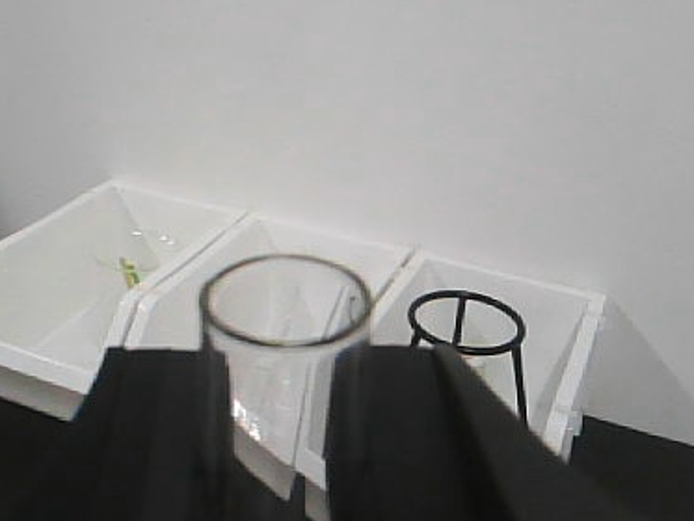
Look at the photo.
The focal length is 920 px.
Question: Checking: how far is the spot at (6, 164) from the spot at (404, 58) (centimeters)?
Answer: It's about 45.5 cm.

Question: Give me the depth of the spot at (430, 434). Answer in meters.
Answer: About 0.099 m from the camera.

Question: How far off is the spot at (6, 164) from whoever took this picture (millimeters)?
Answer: The spot at (6, 164) sits about 934 mm away.

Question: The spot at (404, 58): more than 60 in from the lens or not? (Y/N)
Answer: N

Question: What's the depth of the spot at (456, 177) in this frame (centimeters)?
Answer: Depth: 75.6 cm.

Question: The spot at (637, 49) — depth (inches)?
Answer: Maybe 26.2 in.

